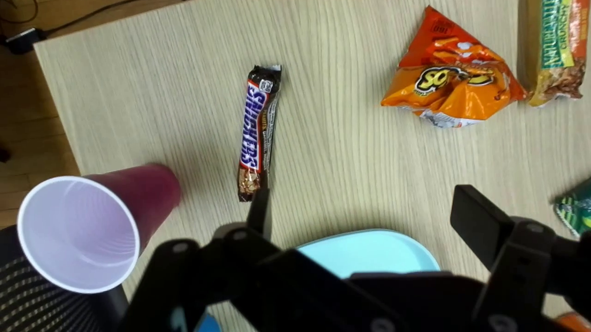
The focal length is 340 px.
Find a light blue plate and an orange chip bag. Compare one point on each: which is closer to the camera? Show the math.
Light blue plate: at (372, 250), depth ≈ 36.1 cm
Orange chip bag: at (454, 84), depth ≈ 27.1 cm
Comparison: 27.1 < 36.1
Closer: orange chip bag
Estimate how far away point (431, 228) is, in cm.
35.5
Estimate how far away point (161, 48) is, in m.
0.331
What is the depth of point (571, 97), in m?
0.300
